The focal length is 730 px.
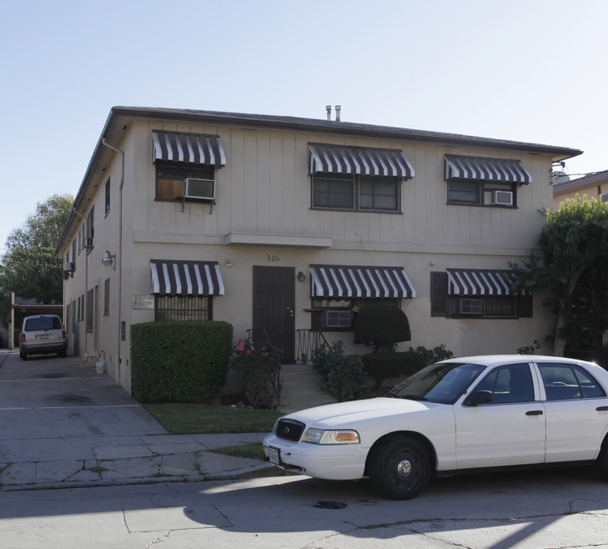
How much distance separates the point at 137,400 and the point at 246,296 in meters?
3.20

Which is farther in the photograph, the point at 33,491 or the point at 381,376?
the point at 381,376

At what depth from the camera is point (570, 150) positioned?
1792 centimetres

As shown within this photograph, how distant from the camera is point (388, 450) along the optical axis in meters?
7.80

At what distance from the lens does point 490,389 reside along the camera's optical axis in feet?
27.9

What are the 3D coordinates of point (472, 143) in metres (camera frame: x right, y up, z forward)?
(3.98, 3.10, 17.26)

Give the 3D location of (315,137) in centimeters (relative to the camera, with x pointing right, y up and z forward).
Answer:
(26, 310, 1656)

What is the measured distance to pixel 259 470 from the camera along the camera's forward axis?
31.5ft

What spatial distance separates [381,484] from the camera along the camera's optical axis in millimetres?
7773

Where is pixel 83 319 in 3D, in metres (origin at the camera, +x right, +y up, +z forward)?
(-7.86, -1.59, 26.17)

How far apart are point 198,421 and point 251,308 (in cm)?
425

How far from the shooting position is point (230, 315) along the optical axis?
1575 centimetres

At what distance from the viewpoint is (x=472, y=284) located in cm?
1714

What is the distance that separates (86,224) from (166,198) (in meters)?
11.7

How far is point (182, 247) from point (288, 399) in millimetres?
3907

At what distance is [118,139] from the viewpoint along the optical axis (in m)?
16.8

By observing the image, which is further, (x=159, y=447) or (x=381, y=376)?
(x=381, y=376)

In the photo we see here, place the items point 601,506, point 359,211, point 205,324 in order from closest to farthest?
1. point 601,506
2. point 205,324
3. point 359,211

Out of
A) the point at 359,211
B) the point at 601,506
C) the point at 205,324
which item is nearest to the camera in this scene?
the point at 601,506

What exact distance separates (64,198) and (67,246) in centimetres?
2223

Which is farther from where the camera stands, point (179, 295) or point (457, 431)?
point (179, 295)

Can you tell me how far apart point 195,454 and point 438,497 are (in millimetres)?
3533

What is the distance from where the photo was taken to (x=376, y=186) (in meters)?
17.0
